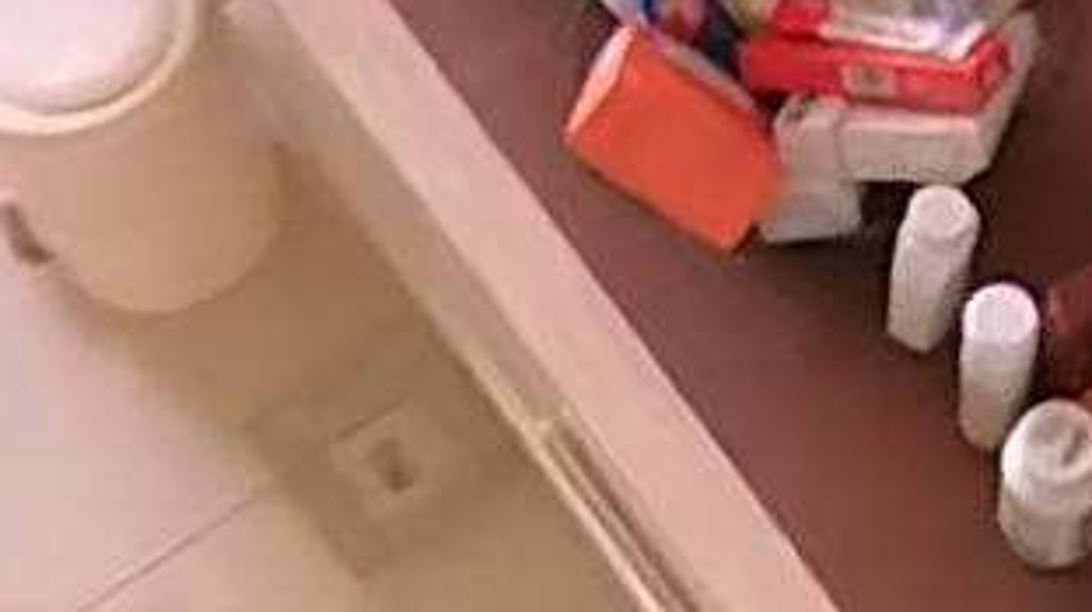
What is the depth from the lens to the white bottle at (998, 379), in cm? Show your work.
Edges: (1005, 282), (989, 454)
Real size across the view: about 8.0 cm
Size in pixels = sqrt((1005 - 989)^2 + (454 - 282)^2) = 173 px
Focal length: about 2110 px
Distance from the camera = focal length * real size / size in pixels = 2110 * 8.0 / 173 = 97.6 cm
